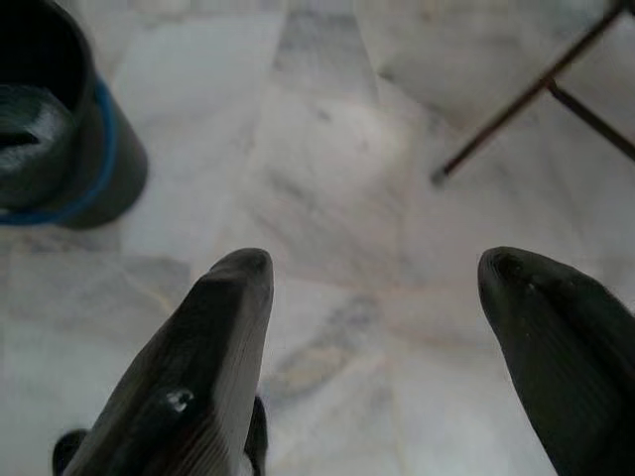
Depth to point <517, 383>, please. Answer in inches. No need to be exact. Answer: Somewhere near 3in.
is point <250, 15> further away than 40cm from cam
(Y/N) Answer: Y
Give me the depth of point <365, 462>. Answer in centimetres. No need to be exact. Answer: 66cm or so.
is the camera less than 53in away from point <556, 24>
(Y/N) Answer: Y
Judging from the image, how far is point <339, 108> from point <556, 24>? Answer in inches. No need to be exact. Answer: Around 21in, point to point.
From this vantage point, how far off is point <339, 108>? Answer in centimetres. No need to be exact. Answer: I'd say 84cm.
